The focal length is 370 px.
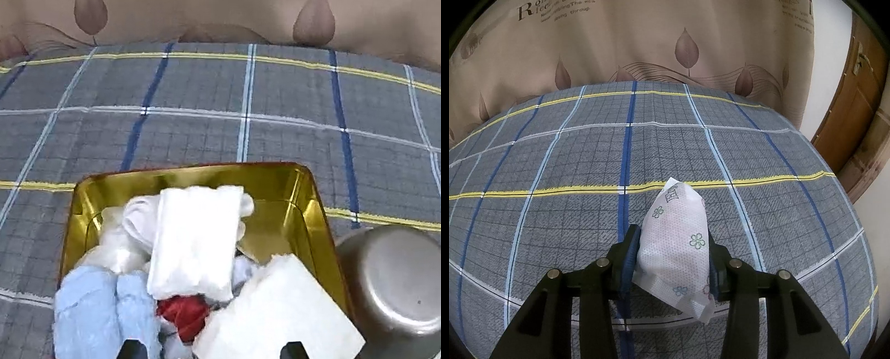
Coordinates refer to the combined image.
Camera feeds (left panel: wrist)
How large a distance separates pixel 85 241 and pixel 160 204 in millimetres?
84

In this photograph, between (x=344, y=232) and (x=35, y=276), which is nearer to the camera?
(x=35, y=276)

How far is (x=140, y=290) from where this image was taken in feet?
0.590

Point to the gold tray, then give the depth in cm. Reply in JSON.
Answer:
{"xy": [317, 220], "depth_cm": 25.1}

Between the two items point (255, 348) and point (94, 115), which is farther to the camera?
point (94, 115)

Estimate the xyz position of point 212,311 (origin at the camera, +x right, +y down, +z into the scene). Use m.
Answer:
(-0.004, 0.066, 0.179)

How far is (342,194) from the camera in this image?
322mm

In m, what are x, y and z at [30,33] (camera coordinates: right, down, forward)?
(-0.276, -0.230, 0.472)

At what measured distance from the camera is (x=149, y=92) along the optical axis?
1.334 feet

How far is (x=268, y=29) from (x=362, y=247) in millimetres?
321

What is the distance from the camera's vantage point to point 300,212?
0.280m

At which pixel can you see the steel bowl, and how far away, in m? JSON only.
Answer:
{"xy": [400, 298], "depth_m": 0.216}

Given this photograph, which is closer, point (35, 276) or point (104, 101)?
point (35, 276)

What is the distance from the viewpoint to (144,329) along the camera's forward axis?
17.0 centimetres

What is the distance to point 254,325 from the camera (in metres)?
0.165

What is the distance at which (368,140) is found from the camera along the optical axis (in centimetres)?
37.1

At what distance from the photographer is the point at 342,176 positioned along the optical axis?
0.335 meters

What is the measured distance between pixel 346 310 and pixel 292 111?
0.782ft

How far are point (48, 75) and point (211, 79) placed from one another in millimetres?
215
